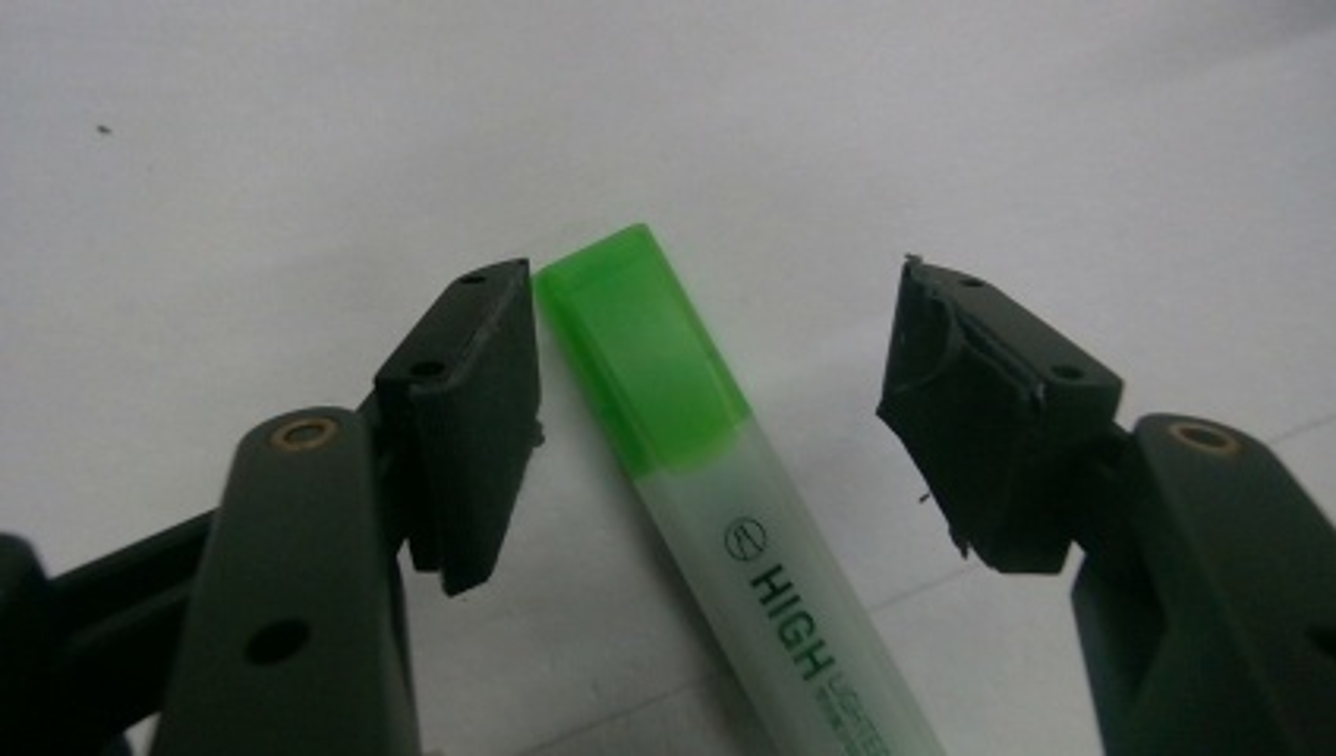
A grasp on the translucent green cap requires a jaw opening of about 0.02 m.
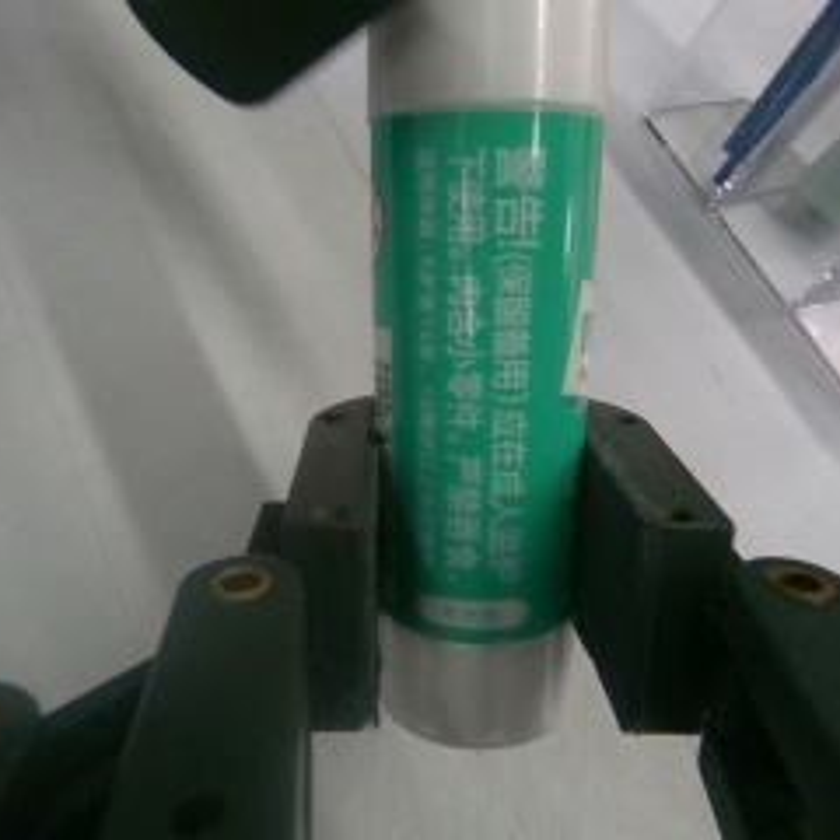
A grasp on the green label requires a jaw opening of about 0.02 m.
